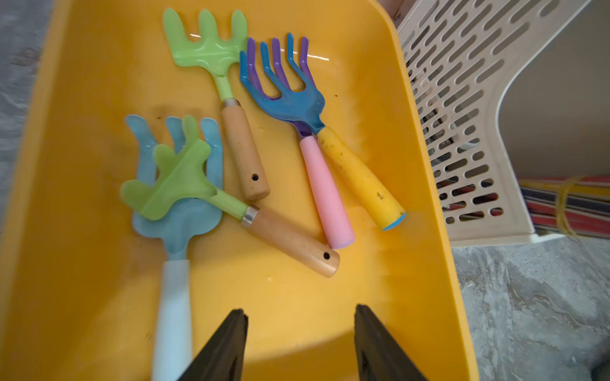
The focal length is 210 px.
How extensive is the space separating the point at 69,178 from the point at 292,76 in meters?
0.20

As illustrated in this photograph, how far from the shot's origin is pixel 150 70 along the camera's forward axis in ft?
0.62

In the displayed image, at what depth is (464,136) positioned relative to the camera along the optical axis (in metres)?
0.19

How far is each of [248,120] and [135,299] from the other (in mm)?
163

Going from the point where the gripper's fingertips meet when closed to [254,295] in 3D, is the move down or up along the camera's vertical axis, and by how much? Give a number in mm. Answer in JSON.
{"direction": "down", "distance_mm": 26}

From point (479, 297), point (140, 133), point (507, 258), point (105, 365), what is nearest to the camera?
point (105, 365)

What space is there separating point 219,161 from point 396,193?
15.8 cm

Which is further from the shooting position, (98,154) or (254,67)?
(254,67)

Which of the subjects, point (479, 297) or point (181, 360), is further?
point (479, 297)

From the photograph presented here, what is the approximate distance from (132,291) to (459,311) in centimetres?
22.6

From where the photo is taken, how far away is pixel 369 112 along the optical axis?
210mm

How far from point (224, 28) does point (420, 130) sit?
0.635 ft

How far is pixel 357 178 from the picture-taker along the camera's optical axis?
18.7 cm

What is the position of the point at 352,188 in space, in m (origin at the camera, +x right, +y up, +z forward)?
(0.047, 0.005, 0.193)

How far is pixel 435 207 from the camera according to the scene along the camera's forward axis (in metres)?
0.15

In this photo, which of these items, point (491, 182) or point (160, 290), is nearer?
point (160, 290)

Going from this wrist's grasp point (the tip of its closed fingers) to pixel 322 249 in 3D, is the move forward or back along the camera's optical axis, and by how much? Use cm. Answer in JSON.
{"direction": "forward", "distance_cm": 8.5}

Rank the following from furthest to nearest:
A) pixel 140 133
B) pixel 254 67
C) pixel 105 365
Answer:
pixel 254 67, pixel 140 133, pixel 105 365

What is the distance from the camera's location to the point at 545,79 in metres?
0.15

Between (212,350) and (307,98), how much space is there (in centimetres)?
20.9

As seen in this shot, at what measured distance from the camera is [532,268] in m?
0.27

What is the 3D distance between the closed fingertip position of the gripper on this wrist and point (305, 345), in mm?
104

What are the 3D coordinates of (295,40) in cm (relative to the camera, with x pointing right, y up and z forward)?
(-0.4, 14.9, 22.0)

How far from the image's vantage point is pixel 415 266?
0.556ft

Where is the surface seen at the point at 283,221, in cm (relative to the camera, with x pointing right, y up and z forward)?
(-1.4, -2.2, 18.2)

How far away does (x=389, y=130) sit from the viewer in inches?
7.41

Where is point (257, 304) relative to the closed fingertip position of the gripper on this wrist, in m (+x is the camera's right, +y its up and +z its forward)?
(-0.034, -0.033, 0.078)
